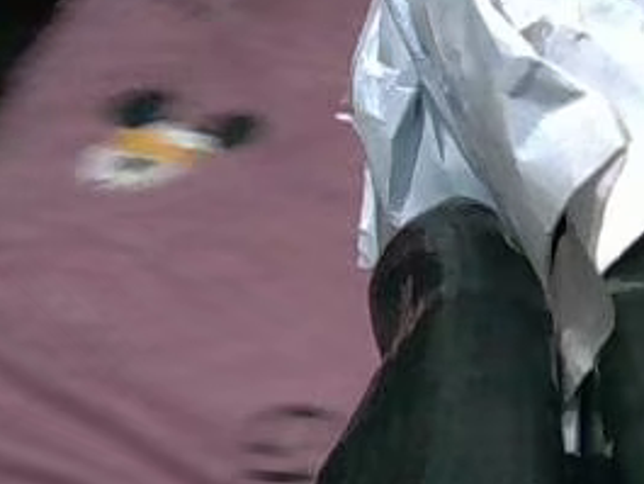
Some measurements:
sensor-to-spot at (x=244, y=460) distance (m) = 0.523
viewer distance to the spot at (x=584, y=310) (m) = 0.067
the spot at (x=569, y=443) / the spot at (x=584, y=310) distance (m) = 0.009
